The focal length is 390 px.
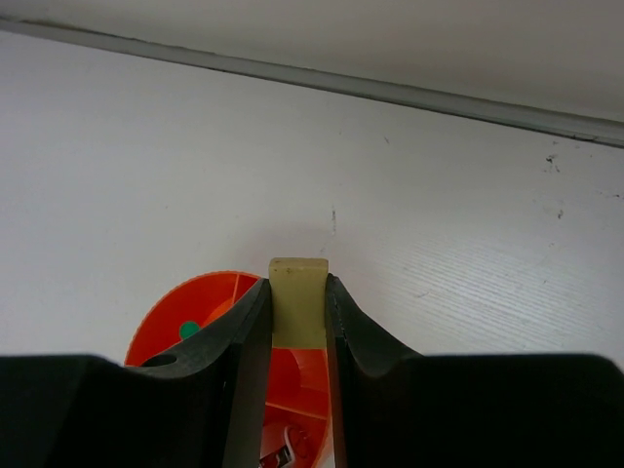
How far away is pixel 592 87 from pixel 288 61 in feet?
0.900

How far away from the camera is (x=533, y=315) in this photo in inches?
10.91

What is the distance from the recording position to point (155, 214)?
406 mm

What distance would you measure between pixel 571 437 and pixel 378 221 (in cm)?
30.4

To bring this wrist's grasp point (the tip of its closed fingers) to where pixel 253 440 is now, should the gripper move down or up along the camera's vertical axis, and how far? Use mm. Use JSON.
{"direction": "down", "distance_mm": 34}

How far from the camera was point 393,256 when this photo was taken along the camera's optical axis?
0.318 meters

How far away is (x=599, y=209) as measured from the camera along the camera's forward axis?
0.923ft

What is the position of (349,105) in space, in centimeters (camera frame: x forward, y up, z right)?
(36.7, 12.5, 3.4)

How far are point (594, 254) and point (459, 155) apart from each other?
12.4 cm

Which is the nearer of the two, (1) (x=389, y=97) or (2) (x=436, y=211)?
(2) (x=436, y=211)

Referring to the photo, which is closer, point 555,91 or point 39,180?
point 555,91

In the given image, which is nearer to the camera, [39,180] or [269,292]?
[269,292]

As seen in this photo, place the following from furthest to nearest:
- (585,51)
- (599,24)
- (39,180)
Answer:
(39,180) → (585,51) → (599,24)

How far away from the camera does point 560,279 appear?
0.278 metres

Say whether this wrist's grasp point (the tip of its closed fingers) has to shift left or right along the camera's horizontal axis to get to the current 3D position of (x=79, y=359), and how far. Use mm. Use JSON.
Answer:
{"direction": "left", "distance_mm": 16}

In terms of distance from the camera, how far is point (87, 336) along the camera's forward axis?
393mm

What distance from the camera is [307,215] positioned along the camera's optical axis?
0.351m

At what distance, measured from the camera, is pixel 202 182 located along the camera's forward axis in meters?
0.397

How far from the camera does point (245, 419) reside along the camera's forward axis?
89 mm

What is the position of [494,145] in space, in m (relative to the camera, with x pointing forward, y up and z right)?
(0.316, 0.075, 0.149)

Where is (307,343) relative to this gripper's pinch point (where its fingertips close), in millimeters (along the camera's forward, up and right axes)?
(-4, -21, 3)

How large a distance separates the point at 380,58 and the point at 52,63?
1.537ft

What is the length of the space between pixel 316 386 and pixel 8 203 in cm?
48.1

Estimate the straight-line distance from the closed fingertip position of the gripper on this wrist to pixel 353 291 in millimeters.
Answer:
179

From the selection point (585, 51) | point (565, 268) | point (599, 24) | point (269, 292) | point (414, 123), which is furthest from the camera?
point (414, 123)

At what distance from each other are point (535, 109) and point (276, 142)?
0.232 meters

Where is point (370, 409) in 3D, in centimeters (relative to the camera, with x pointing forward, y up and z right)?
(5.1, -2.3, 0.8)
